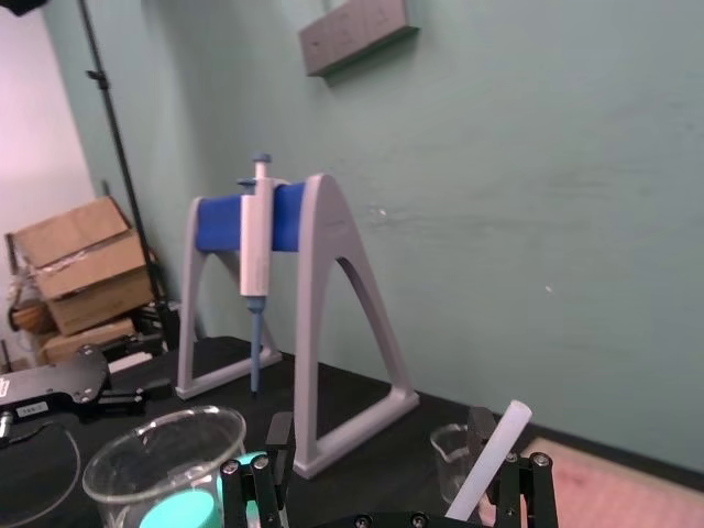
depth check: point 207,392 vs point 129,332, which is farther
=> point 129,332
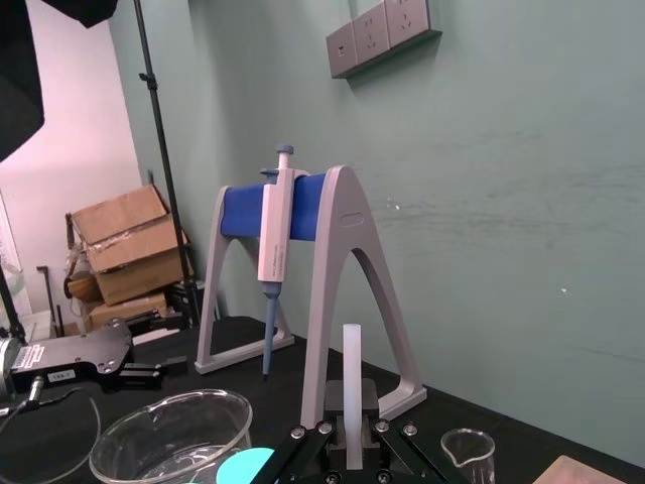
depth check: point 123,99 vs point 182,454, which is farther
=> point 123,99
